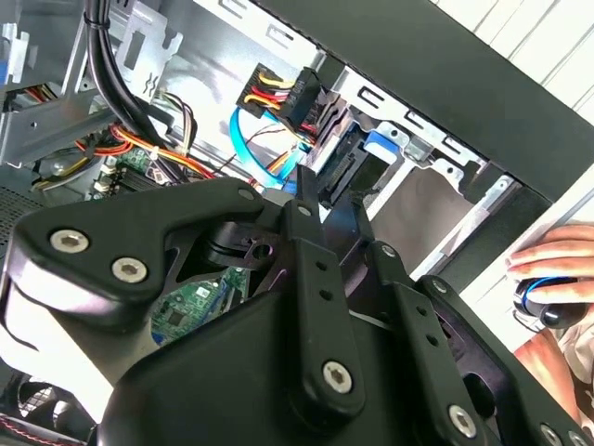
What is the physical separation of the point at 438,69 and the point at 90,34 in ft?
0.559

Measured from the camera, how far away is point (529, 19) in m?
0.296

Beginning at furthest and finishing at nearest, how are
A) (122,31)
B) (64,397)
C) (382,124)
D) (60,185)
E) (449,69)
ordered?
(60,185) > (64,397) > (122,31) > (382,124) > (449,69)

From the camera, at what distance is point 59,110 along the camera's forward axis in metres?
0.226

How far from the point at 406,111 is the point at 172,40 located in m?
0.181

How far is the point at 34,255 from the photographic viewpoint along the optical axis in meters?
0.062

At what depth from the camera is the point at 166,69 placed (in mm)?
321

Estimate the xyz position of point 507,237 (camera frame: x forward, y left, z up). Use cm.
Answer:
(18.6, -10.8, -0.8)

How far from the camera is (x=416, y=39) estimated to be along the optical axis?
148 millimetres

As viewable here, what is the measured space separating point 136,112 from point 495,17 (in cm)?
28.8

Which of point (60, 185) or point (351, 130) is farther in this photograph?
point (60, 185)

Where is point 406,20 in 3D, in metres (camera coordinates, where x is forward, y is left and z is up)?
(0.145, -0.044, 0.079)

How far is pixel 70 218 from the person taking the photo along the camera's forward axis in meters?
0.071

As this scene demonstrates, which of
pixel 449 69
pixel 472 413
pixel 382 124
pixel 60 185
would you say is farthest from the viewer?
pixel 60 185

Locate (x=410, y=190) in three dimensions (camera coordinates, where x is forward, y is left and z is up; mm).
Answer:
(316, -99, 27)

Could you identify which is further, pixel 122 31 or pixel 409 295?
pixel 122 31

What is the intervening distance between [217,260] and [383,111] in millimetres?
106

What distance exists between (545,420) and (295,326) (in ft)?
0.197

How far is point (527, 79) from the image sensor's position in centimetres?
15.3

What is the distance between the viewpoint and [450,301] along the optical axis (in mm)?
113

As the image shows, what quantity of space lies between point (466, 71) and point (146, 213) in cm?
14.0

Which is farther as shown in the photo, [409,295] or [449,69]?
[449,69]

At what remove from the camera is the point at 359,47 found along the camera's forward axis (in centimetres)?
15.0
